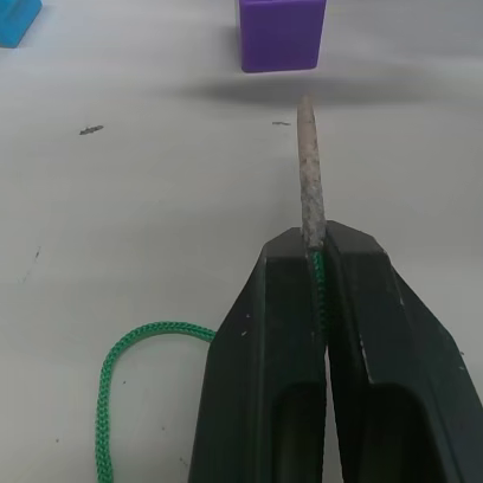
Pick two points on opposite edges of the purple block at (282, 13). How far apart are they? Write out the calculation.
Real size ≈ 2.9 cm
Edges: (240, 16), (325, 11)
Size in the image = √((325 - 240)² + (16 - 11)²) = 85 px
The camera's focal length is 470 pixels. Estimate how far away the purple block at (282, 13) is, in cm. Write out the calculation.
Distance from the camera = focal length · real size / size in the image = 470 · 2.9 / 85 = 16.0 cm
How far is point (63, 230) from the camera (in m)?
0.136
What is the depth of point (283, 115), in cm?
16.5
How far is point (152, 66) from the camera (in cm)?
18.0
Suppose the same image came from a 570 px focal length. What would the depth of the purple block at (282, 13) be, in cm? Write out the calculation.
Distance from the camera = focal length · real size / size in the image = 570 · 2.9 / 85 = 19.4 cm
